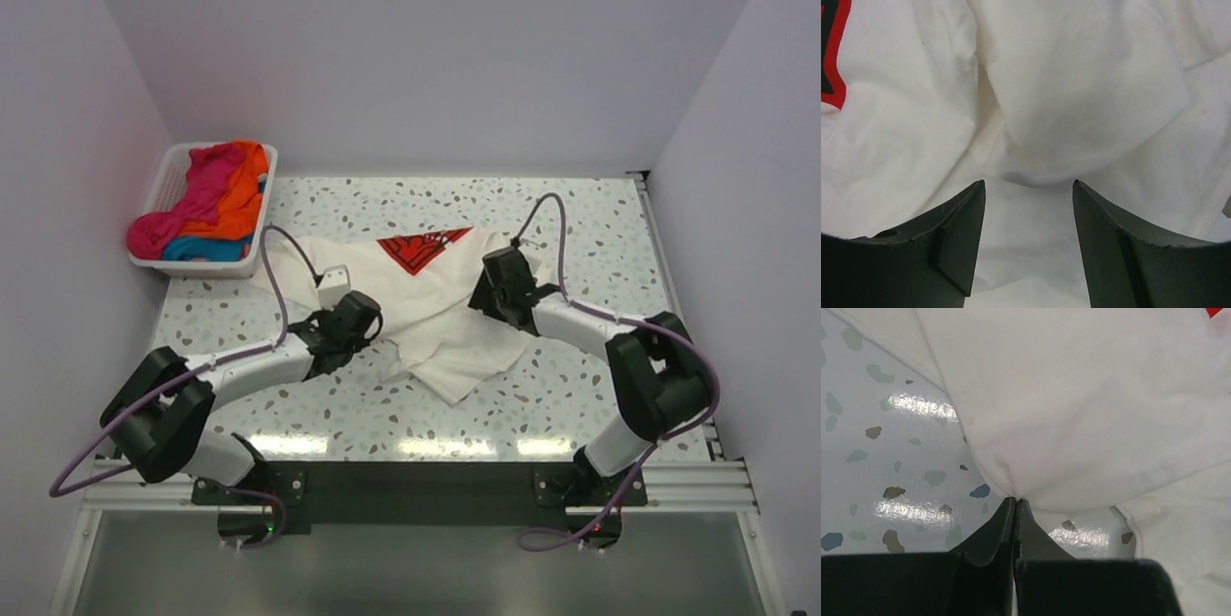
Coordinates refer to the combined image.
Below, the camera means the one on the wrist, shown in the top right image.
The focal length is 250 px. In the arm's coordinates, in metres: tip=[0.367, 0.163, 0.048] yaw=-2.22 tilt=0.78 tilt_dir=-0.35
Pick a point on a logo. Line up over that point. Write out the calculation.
Logo: at (830, 56)
Going straight down, the gripper lands at: (1042, 176)
Error right in the image ≈ -0.168 m
Error up in the image ≈ 0.089 m
Image right, in the arm's axes = (cos(yaw), sin(yaw)) = (cos(-2.22), sin(-2.22)) = (-0.605, -0.797)
Image up, in the arm's axes = (-sin(yaw), cos(yaw)) = (0.797, -0.605)
Move = error right * image right + error up * image up = -0.168 * (-0.605, -0.797) + 0.089 * (0.797, -0.605) = (0.173, 0.080) m
Target = tip + move = (0.367, 0.163) + (0.173, 0.080) = (0.540, 0.243) m
Distance to move = sqrt(0.173^2 + 0.080^2) = 0.191 m
Lined up before moving (within 0.02 m)? 0.191 >= 0.02, so no
